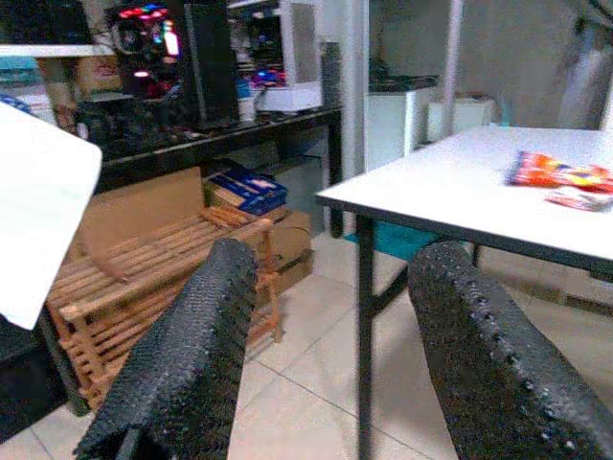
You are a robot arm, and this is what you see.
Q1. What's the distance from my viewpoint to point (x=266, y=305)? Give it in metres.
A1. 1.34 m

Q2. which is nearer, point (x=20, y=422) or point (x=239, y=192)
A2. point (x=20, y=422)

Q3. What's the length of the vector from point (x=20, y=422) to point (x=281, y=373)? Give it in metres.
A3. 0.68 m

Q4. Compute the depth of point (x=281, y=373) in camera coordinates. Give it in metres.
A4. 1.15 m

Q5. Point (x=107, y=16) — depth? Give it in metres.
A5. 1.32 m

